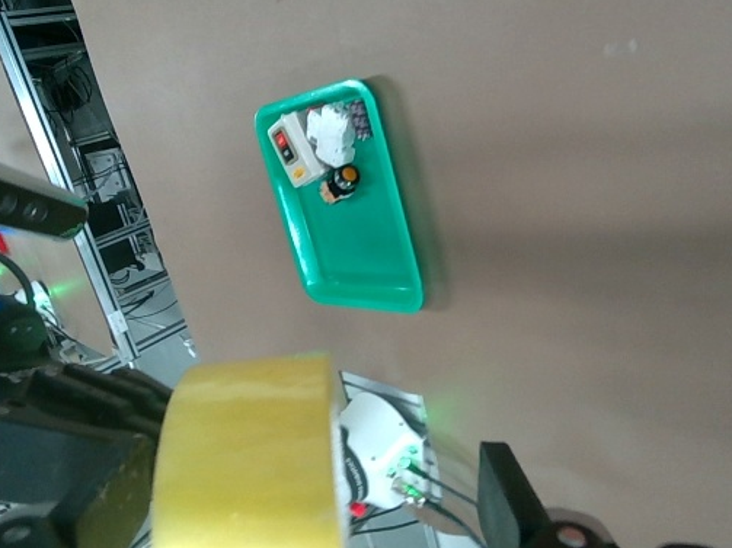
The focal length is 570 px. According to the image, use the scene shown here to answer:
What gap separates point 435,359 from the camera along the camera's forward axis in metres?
0.87

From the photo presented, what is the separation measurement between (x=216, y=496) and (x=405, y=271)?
0.69 m

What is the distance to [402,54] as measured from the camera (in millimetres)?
681

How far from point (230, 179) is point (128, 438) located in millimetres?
963

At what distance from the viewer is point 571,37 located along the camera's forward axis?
54.0 centimetres

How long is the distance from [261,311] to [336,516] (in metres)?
1.07

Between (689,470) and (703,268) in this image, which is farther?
(689,470)

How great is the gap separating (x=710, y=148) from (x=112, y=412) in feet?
1.72

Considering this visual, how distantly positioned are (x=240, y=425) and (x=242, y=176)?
0.93 metres

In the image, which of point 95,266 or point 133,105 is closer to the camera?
point 133,105

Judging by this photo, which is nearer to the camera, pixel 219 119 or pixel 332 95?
pixel 332 95

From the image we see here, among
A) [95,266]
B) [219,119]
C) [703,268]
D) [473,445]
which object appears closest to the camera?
[703,268]

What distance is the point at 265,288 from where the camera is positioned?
1.14 m

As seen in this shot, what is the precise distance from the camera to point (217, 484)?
0.14 metres

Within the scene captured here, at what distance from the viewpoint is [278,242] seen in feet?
3.39

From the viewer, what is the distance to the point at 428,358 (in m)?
0.88

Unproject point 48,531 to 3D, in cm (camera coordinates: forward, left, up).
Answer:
(10.9, 6.1, -5.0)

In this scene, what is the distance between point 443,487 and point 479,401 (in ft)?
0.74

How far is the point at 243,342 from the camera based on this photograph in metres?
1.30

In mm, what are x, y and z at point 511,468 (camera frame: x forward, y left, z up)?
(134, -34, -45)

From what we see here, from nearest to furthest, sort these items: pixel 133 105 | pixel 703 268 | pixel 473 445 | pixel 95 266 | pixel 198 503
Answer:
pixel 198 503 → pixel 703 268 → pixel 473 445 → pixel 133 105 → pixel 95 266

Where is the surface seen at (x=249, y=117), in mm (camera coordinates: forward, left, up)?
(939, 197, 267)

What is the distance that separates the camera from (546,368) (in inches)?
28.74
